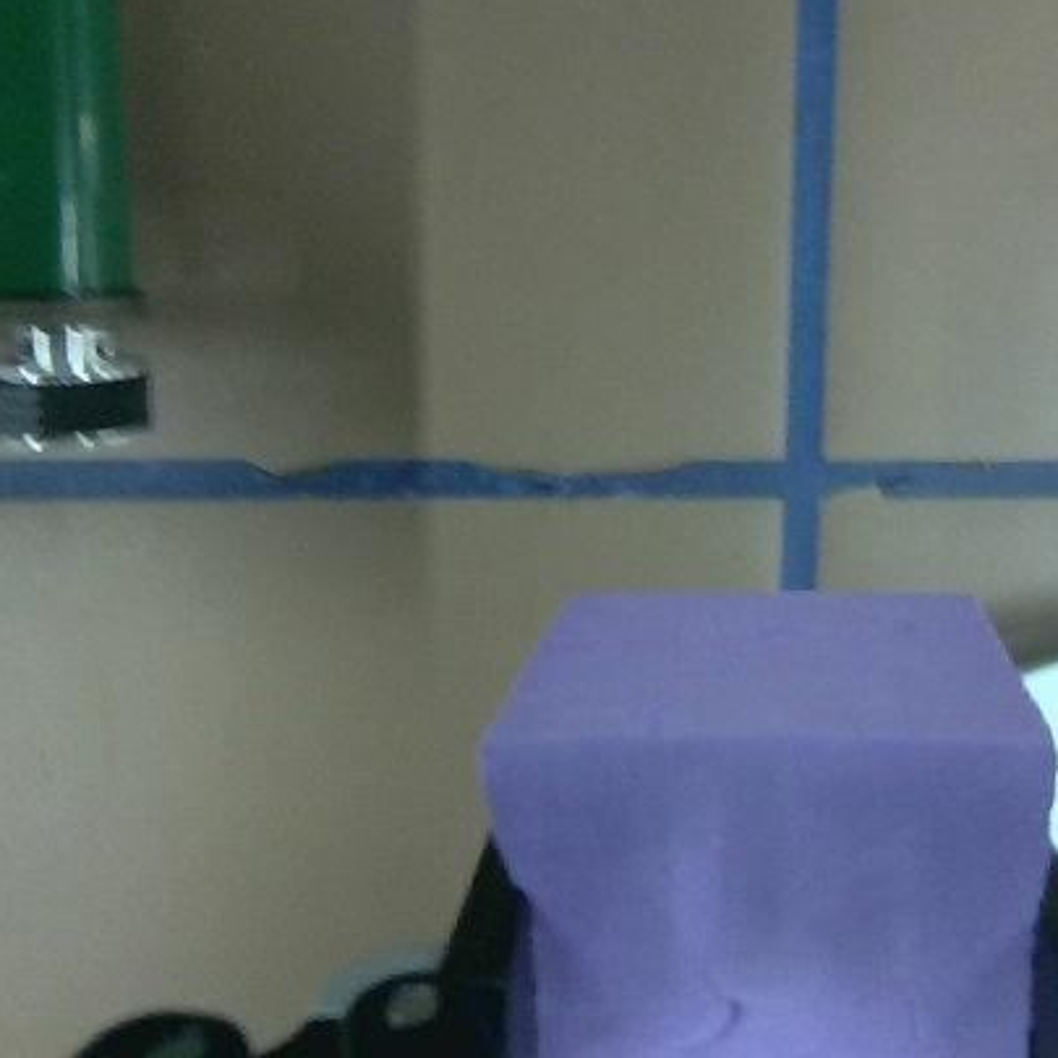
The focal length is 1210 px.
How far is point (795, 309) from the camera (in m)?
0.296
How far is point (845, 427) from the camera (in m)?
0.303
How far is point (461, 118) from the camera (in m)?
0.280
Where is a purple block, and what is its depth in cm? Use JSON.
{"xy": [771, 803], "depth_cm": 12.3}
